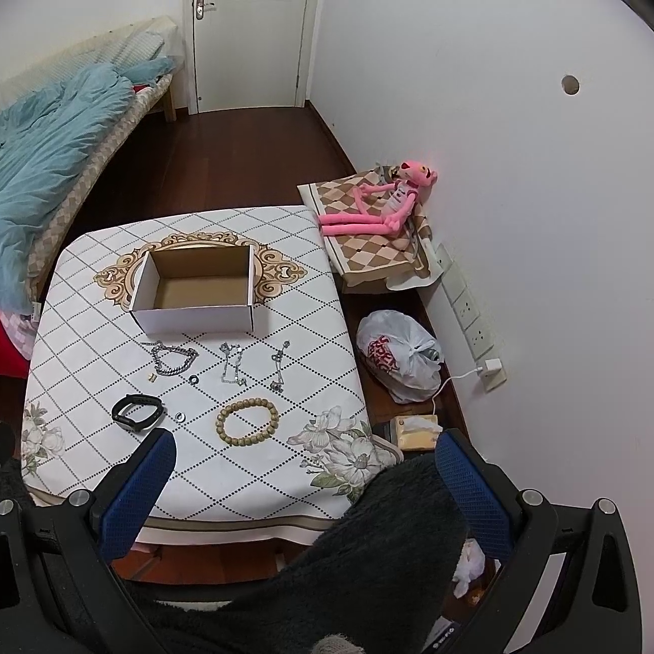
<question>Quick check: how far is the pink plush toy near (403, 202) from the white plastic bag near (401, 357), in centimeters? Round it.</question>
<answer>About 47 centimeters, straight-line.</answer>
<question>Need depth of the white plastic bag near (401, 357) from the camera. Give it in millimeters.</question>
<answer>786 millimeters, roughly.</answer>
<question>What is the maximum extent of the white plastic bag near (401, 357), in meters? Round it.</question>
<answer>Somewhere around 0.32 meters.</answer>
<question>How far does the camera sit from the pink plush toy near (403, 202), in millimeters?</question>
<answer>839 millimeters, roughly.</answer>
